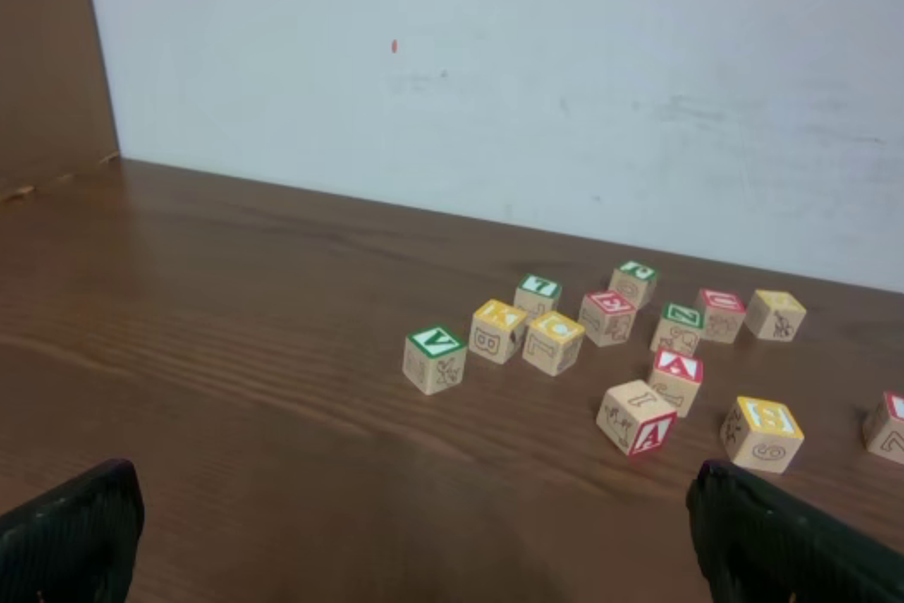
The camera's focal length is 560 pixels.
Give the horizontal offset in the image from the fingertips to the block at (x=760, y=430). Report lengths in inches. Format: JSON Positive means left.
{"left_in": -7.9}
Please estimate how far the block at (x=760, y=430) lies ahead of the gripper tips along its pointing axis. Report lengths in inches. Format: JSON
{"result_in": 7.1}
